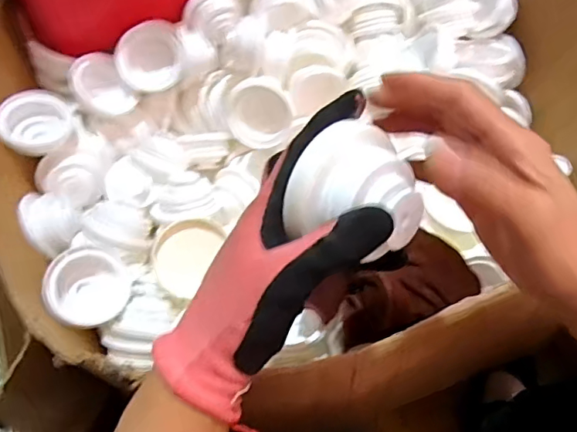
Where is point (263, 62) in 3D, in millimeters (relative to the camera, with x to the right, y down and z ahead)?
(-28, -172, 568)

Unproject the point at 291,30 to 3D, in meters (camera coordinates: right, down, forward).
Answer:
(0.004, -0.212, 0.580)

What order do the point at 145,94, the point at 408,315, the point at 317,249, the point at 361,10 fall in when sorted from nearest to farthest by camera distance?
1. the point at 317,249
2. the point at 408,315
3. the point at 145,94
4. the point at 361,10

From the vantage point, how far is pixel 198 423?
0.254 meters

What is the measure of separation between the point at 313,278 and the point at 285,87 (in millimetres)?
399

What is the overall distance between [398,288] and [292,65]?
282mm

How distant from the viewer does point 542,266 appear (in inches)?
9.12

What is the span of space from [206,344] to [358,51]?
484 millimetres

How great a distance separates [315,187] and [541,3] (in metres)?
0.486

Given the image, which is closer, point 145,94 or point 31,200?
point 31,200

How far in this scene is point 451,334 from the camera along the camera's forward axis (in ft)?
1.364

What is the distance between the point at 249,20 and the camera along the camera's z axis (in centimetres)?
55.7

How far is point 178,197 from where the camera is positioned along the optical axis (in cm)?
53.0

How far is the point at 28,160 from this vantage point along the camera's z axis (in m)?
0.561

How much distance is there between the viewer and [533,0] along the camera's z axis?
593 mm

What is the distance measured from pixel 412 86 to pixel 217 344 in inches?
6.63

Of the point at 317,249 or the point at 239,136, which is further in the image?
the point at 239,136

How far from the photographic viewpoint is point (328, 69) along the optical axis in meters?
0.580

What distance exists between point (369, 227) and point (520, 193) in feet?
0.222

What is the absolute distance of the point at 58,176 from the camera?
546mm

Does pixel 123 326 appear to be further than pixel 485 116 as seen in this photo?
Yes

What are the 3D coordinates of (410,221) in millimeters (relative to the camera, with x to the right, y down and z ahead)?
(62, 3, 260)

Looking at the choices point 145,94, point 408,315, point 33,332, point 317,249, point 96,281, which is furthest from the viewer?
point 145,94
